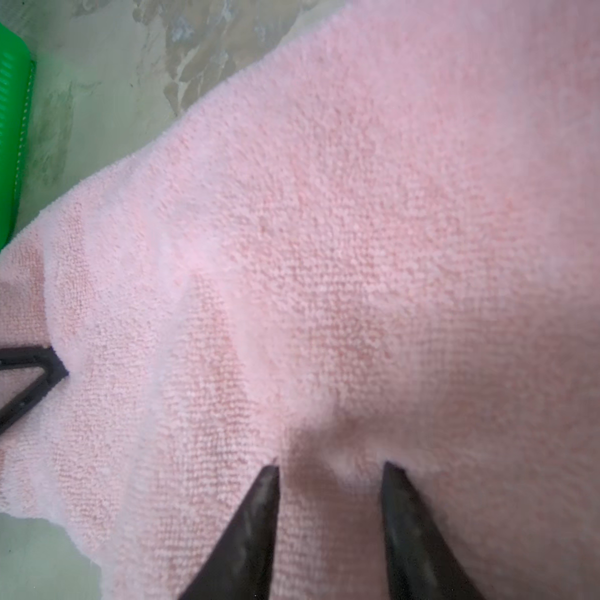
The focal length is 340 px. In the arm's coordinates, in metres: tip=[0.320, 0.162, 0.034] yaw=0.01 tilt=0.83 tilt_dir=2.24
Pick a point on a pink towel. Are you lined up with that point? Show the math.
Pink towel: pixel (402, 263)
Going straight down, the gripper lands at: (330, 487)
Error right in the picture ≈ 0.025 m
Error up in the picture ≈ 0.057 m
Picture right, in the arm's axes = (cos(yaw), sin(yaw)) = (cos(0.01), sin(0.01)) = (1.000, 0.010)
Picture up, in the arm's axes = (-sin(yaw), cos(yaw)) = (-0.010, 1.000)
Move = error right · picture right + error up · picture up = 0.025 · (1.000, 0.010) + 0.057 · (-0.010, 1.000) = (0.024, 0.057) m
New position = tip + move = (0.320, 0.162) + (0.024, 0.057) = (0.344, 0.219) m
Distance to move = √(0.024² + 0.057²) = 0.062 m
Lined up (within 0.02 m)? 0.062 ≥ 0.02, so no
